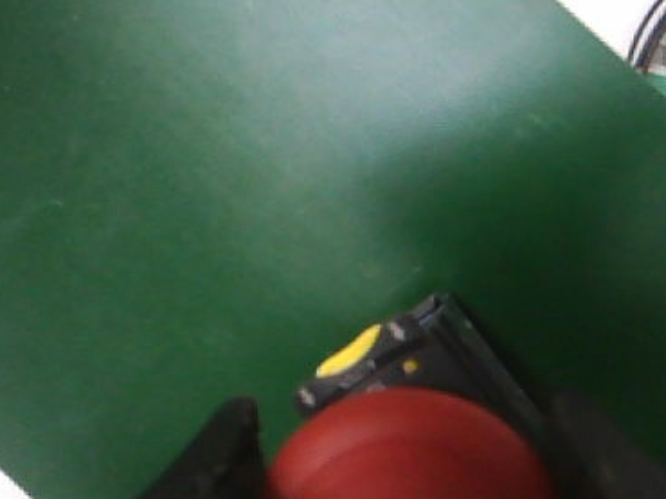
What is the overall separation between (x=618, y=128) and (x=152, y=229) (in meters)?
0.093

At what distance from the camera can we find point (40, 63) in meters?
0.180

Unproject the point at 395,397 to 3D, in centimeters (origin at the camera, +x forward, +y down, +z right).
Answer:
(10.3, 1.7, 0.7)

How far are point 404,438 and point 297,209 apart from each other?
8.5 cm

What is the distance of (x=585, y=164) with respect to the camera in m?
0.165

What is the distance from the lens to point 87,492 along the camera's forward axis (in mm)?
188

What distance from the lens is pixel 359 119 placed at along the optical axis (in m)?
0.171

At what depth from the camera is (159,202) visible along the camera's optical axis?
17.9 centimetres

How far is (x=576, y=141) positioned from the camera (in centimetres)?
16.5

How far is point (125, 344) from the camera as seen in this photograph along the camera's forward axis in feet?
0.601

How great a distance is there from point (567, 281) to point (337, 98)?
0.186 feet

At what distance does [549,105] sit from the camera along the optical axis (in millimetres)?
165

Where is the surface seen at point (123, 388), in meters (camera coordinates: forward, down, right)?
(0.184, 0.028, -0.042)

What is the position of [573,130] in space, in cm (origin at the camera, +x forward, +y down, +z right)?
(16.4, -2.2, 4.5)

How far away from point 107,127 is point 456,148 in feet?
0.227

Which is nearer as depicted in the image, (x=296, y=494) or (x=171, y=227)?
(x=296, y=494)

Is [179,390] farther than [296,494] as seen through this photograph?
Yes

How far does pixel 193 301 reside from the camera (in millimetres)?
180

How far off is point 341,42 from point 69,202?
63 millimetres

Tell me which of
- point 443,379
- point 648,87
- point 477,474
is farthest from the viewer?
point 648,87

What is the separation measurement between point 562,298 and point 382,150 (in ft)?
0.147

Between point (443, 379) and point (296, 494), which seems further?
point (443, 379)

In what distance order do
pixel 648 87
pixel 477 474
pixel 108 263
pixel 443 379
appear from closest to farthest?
pixel 477 474 < pixel 443 379 < pixel 648 87 < pixel 108 263
